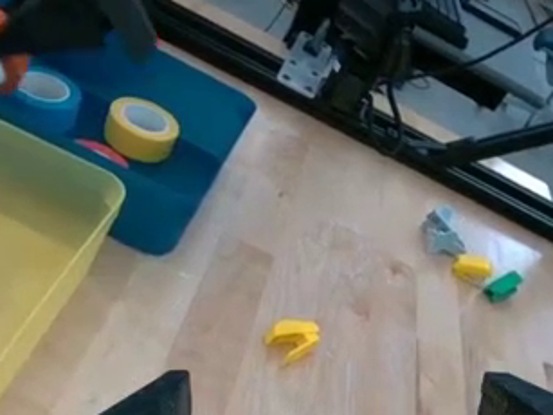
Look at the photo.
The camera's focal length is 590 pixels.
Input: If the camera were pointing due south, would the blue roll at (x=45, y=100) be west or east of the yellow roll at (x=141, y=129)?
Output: east
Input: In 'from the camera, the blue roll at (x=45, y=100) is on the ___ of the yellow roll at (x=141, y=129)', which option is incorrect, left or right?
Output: right
